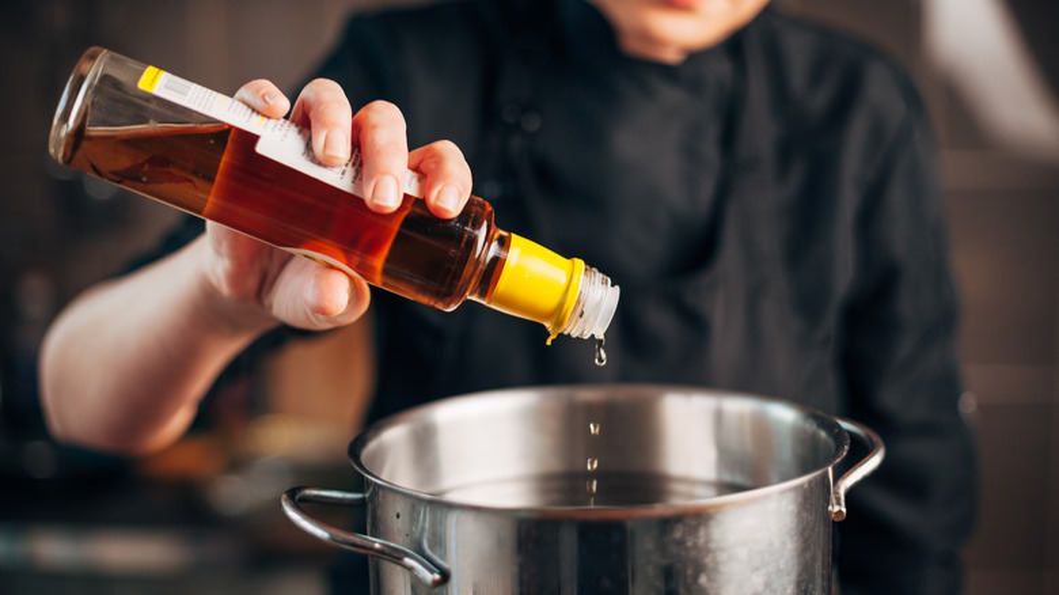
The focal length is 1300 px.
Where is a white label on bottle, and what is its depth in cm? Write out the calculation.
Pixel: (268, 132)
Edge pixels: (145, 75), (420, 197)
Span in pixels = √((420 - 145)² + (197 - 75)²) = 301 px
Physical span ≈ 11.4 cm
Depth = focal length × physical span / span in pixels = 1300 × 11.4 / 301 = 49.2 cm
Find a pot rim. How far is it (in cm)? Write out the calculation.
Pixel: (603, 514)
Edge pixels: (346, 453), (847, 453)
Span in pixels = 847 - 346 = 501 px
Physical span ≈ 17.9 cm
Depth = focal length × physical span / span in pixels = 1300 × 17.9 / 501 = 46.4 cm
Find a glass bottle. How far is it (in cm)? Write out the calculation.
Pixel: (306, 199)
Edge pixels: (61, 101), (611, 317)
Span in pixels = √((611 - 61)² + (317 - 101)²) = 591 px
Physical span ≈ 23.5 cm
Depth = focal length × physical span / span in pixels = 1300 × 23.5 / 591 = 51.7 cm
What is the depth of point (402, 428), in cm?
55.1
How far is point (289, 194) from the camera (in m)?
0.517
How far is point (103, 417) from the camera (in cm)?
71.9
